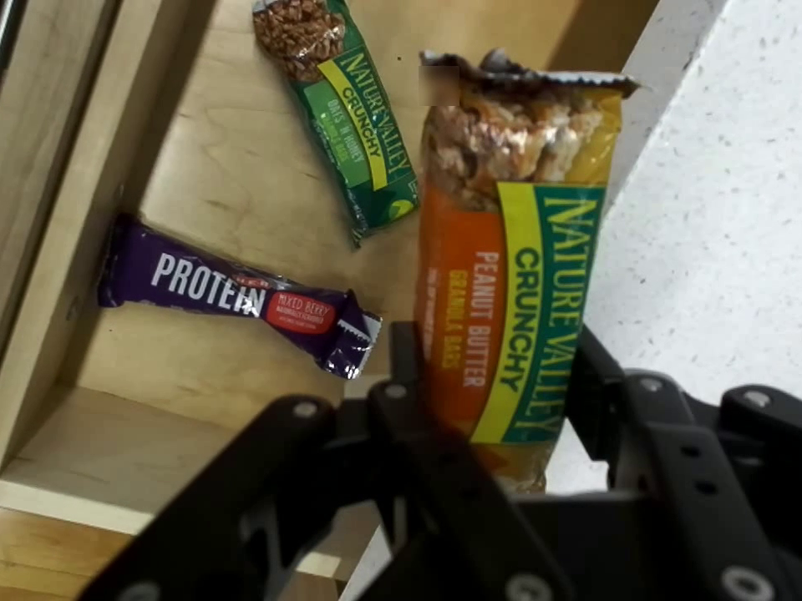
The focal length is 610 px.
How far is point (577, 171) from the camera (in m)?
0.123
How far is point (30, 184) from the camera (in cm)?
20.4
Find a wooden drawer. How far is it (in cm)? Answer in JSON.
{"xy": [79, 401], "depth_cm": 33.1}
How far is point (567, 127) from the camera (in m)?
0.120
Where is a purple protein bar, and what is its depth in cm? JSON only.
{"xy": [160, 272], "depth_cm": 31.0}
